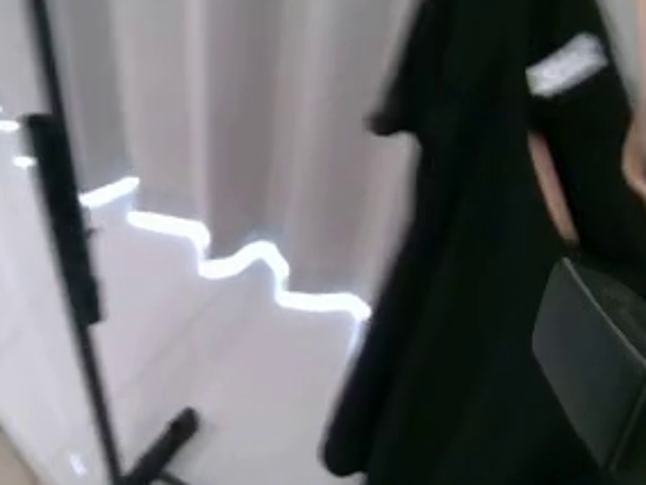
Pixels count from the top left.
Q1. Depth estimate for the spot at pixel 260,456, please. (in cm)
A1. 127.5 centimeters.

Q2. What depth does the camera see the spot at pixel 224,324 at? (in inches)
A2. 57.2 inches.

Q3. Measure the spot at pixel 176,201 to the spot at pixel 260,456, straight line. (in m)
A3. 0.609 meters.

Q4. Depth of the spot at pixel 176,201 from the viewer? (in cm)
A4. 160.4 centimeters.

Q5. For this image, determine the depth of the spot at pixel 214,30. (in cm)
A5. 129.2 centimeters.

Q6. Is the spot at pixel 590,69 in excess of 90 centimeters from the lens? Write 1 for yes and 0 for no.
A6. 0

